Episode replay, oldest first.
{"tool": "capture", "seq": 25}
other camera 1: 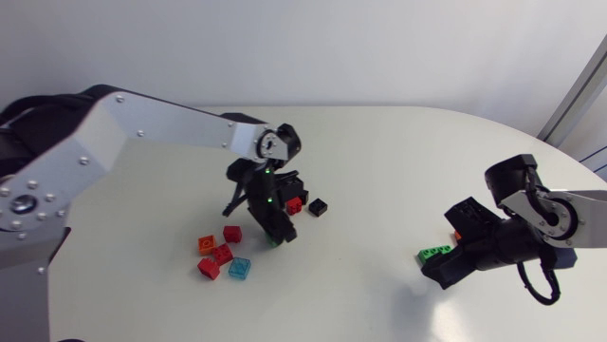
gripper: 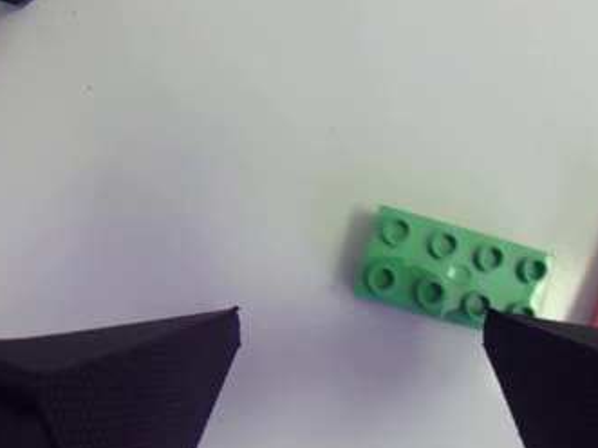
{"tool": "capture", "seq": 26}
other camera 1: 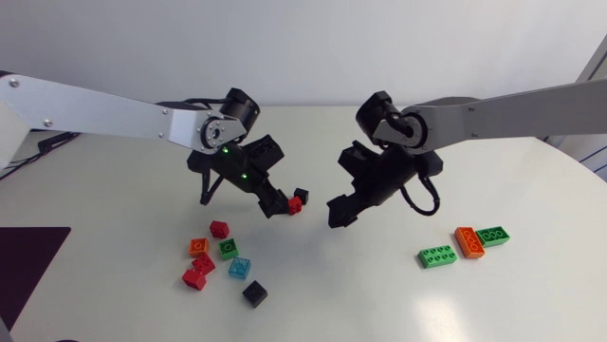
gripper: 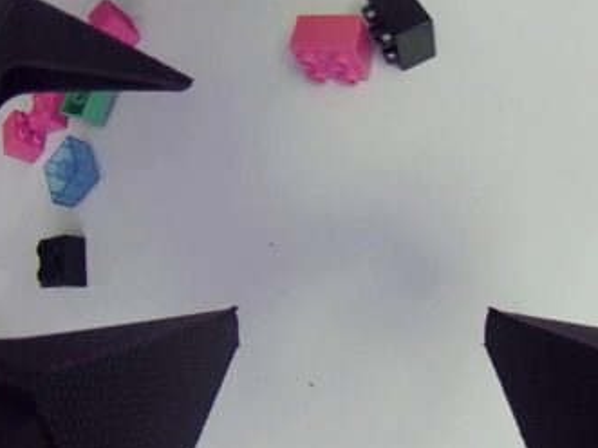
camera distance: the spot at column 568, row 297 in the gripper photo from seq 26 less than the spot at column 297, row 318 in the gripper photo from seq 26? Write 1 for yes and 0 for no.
1
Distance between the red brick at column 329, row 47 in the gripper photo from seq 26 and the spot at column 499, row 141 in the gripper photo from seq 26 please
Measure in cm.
Somewhere around 8.6 centimeters.
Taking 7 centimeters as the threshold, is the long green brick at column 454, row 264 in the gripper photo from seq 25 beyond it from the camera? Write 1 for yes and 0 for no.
1
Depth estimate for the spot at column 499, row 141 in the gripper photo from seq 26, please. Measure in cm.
Maybe 16.5 centimeters.
